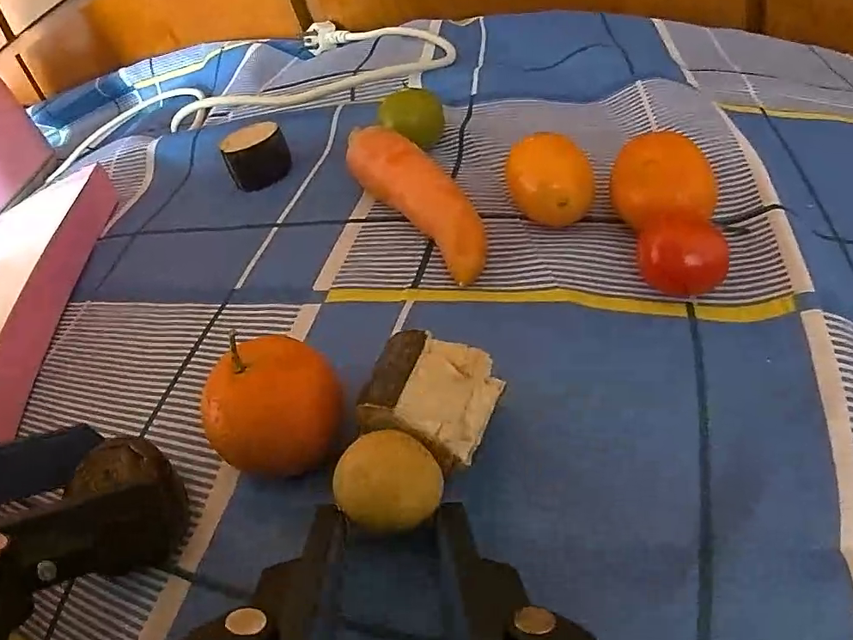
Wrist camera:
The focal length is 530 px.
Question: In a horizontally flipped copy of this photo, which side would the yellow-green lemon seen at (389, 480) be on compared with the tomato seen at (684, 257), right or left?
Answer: right

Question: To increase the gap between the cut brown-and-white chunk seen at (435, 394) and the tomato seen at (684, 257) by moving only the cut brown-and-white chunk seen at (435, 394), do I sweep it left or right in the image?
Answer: left

